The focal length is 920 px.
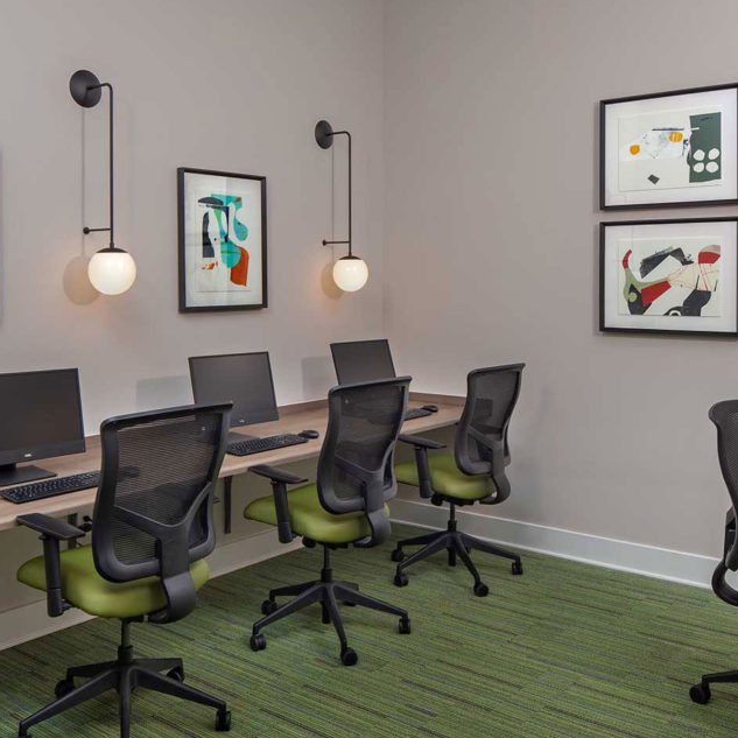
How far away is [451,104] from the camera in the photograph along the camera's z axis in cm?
388

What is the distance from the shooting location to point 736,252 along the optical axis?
10.5ft

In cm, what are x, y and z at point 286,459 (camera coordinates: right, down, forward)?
(-26, 28, 287)

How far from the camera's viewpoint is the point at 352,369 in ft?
12.2

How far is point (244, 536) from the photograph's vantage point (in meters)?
3.48

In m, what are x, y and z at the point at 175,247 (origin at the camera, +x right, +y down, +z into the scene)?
(-0.67, -0.42, 3.18)

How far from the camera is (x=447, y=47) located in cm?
387

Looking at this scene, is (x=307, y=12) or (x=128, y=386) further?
(x=307, y=12)

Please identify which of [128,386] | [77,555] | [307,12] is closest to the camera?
[77,555]

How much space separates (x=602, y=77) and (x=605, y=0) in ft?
0.89

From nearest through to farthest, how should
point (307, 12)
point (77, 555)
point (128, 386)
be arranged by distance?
point (77, 555) → point (128, 386) → point (307, 12)

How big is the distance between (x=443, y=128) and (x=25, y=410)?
2187 mm

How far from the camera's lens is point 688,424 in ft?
10.9

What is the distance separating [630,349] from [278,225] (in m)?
1.41

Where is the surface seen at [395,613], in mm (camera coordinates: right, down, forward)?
(83, 757, 2836)

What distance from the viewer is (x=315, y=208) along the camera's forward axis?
12.3 feet

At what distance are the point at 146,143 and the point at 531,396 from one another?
176 centimetres

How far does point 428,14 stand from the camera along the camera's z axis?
3.91 m

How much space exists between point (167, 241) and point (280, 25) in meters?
1.02

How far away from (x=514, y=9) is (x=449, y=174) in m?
0.68

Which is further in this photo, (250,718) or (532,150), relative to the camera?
(532,150)

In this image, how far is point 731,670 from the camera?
95.9 inches
